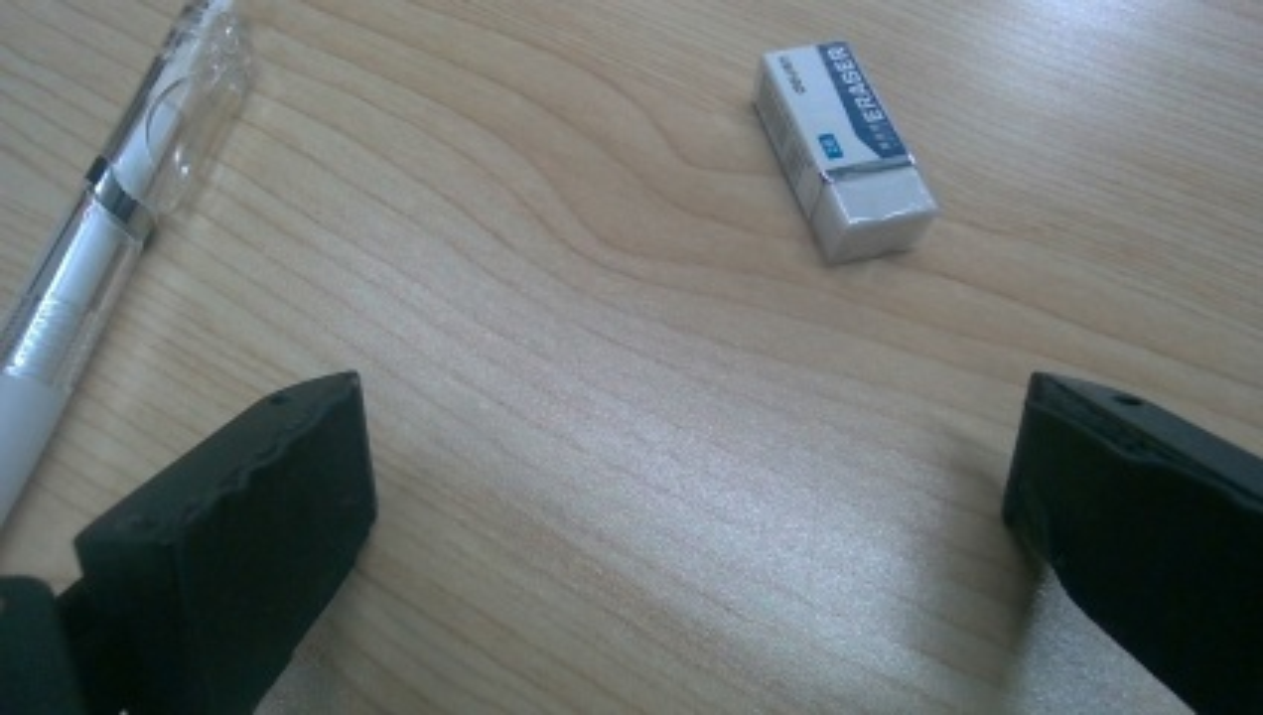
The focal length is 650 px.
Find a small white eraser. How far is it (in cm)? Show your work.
Position in the image: (847, 150)
Edge pixels: (786, 174), (891, 125)
Span in pixels = √((891 - 786)² + (174 - 125)²) = 116 px
True span ≈ 2.0 cm
Depth = focal length · true span / span in pixels = 650 · 2.0 / 116 = 11.2 cm
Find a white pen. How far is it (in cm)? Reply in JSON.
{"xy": [105, 251], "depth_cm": 10.9}
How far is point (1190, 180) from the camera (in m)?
0.125
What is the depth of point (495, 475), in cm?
9.9
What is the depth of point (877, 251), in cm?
11.5
